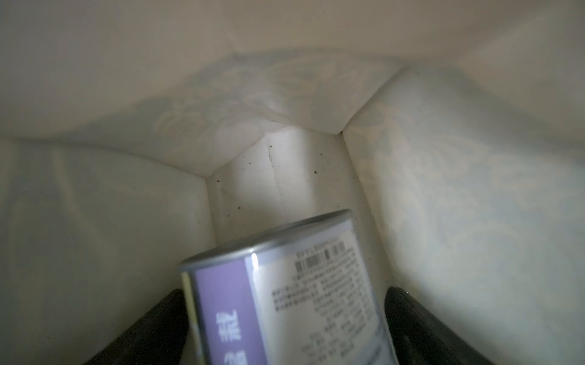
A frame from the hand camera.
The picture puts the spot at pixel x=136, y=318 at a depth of 0.086 m.
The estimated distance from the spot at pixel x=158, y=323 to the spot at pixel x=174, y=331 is 0.014 m.
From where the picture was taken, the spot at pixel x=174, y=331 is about 0.083 m away.
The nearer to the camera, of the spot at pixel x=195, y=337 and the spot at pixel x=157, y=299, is the spot at pixel x=195, y=337.
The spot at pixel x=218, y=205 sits 0.125 m from the camera.
